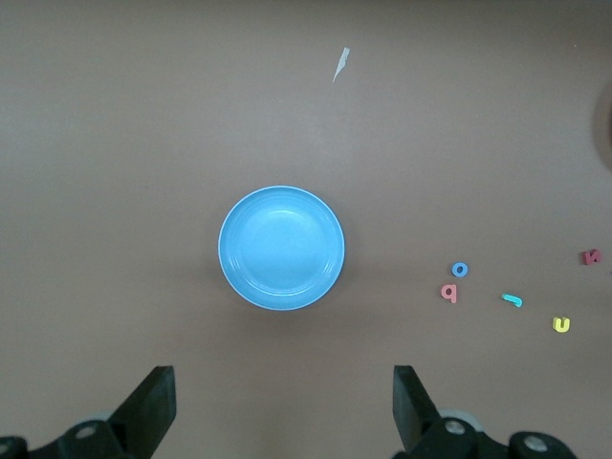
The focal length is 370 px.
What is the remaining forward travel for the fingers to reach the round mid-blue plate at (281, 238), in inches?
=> 17.2 in.
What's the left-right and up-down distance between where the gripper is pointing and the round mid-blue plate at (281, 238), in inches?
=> Left by 1.4 in, up by 0.6 in.
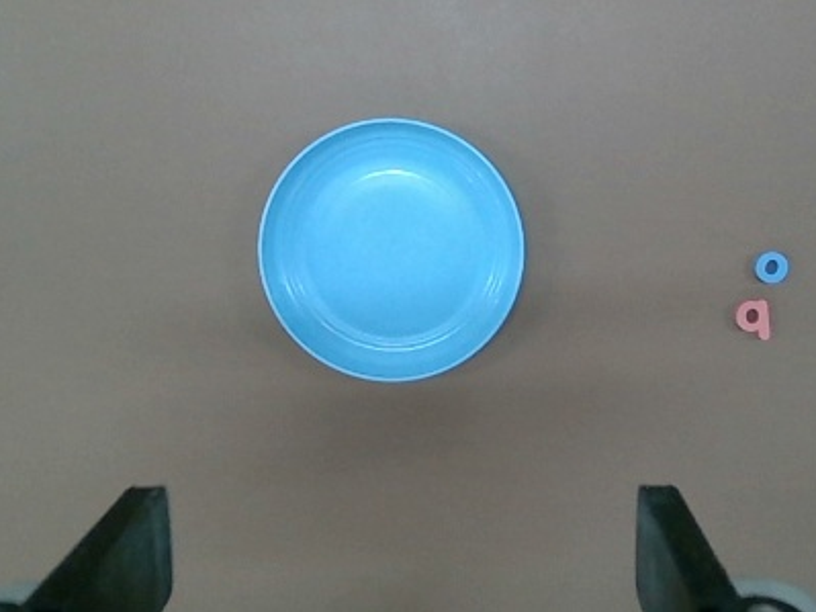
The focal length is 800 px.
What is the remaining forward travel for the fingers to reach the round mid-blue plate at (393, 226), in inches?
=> 17.6 in.
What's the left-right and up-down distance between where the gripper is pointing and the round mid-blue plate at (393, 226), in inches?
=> Left by 1.5 in, up by 0.2 in.
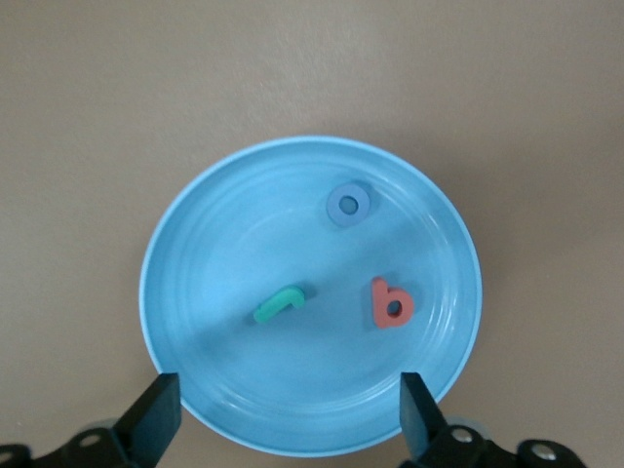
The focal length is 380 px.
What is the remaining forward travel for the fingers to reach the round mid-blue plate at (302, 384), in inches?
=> 3.2 in.
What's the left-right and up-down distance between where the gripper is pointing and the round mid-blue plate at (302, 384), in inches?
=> Right by 0.1 in, down by 1.7 in.
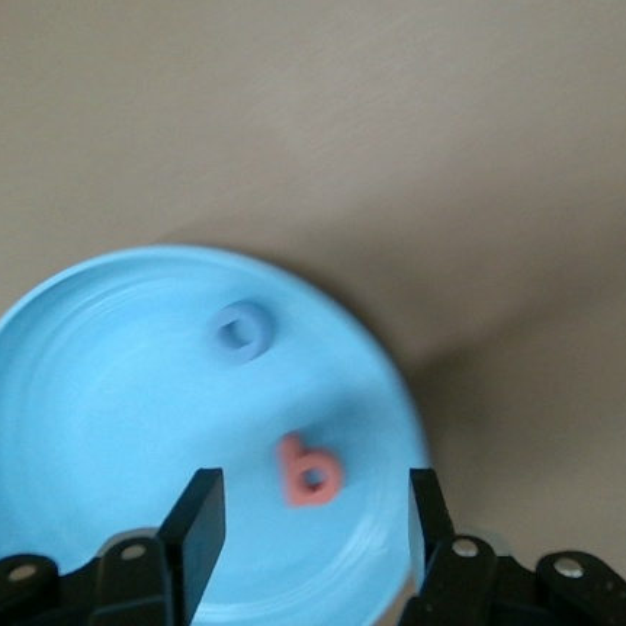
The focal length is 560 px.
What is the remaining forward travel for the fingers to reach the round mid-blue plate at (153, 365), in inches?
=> 3.2 in.
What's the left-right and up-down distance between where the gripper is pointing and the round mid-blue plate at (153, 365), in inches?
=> Left by 3.0 in, up by 0.8 in.
